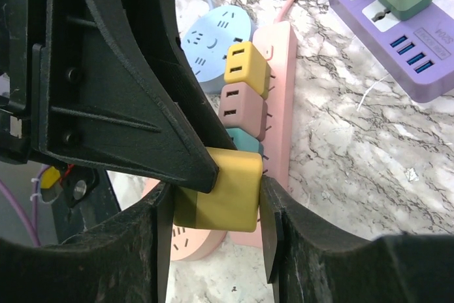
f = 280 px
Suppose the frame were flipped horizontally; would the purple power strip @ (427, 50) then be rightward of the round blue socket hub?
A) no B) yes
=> A
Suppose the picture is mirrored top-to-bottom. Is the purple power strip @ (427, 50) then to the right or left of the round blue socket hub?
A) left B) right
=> B
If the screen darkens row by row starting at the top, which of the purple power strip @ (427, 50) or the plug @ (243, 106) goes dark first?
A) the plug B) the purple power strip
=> B
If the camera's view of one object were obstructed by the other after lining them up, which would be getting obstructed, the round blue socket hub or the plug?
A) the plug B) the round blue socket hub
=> B
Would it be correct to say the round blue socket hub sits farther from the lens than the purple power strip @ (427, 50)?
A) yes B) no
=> A
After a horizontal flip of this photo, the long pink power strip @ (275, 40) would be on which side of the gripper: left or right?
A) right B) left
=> B
